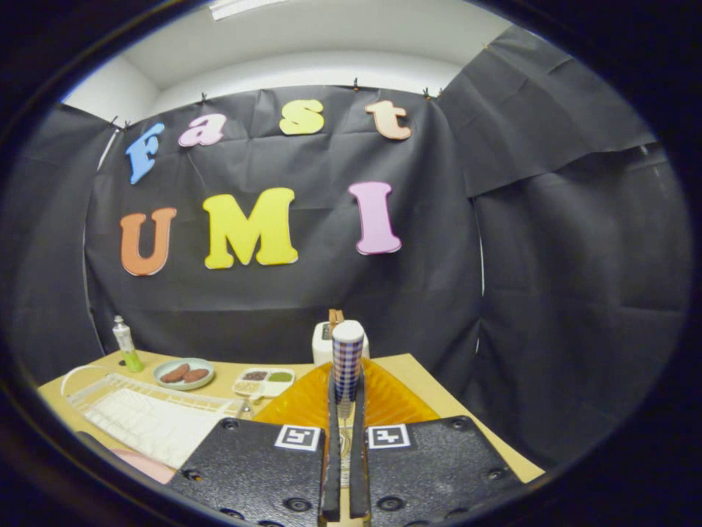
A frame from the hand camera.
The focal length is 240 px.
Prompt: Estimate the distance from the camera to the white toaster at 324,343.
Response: 47.7 cm

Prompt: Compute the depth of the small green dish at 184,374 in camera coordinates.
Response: 48.8 cm

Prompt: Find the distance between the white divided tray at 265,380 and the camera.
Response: 53.8 cm

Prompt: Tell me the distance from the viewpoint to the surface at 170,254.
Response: 71.4 cm

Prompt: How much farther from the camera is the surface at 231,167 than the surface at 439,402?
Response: 37.7 cm

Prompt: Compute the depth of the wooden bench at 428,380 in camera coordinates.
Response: 51.3 cm

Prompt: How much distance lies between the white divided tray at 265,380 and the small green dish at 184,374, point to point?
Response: 26.5 cm

